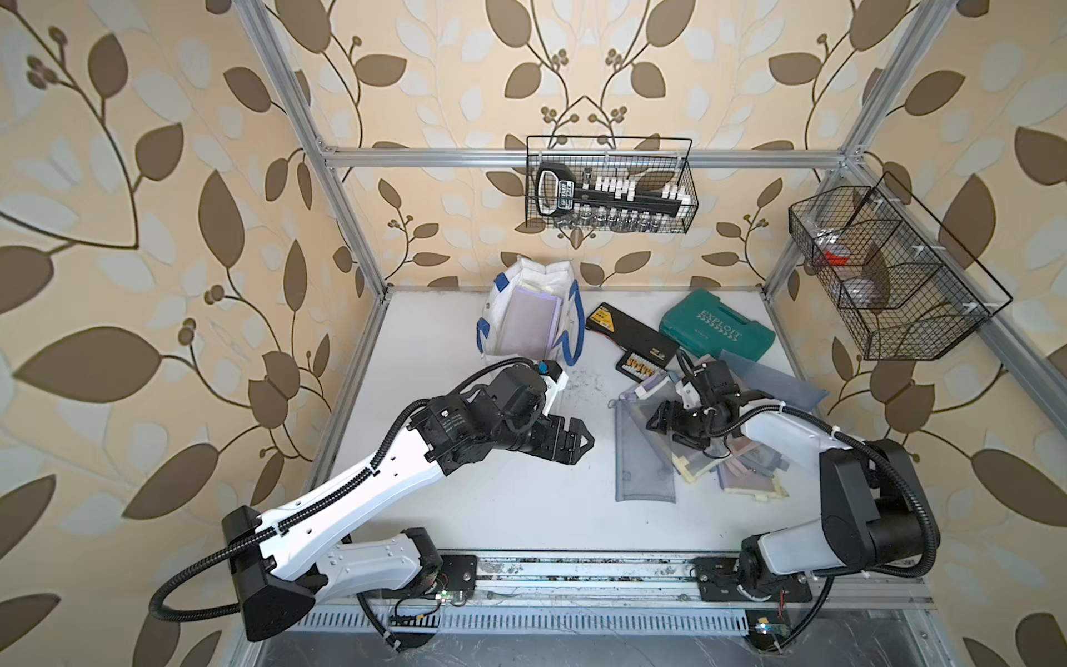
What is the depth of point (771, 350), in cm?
107.4
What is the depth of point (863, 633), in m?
0.702
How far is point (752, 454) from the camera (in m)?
0.878
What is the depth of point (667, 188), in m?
0.830
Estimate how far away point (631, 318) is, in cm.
114.4
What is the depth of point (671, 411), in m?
0.826
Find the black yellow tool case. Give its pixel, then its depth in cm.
(647, 351), 106.2 cm
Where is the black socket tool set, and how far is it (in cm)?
(564, 194), 86.4 cm
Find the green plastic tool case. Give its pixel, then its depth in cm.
(700, 321), 109.2 cm
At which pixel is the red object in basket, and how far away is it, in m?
(837, 254), 0.823 m
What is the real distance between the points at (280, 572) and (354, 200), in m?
0.899
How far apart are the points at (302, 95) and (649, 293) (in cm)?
97.2
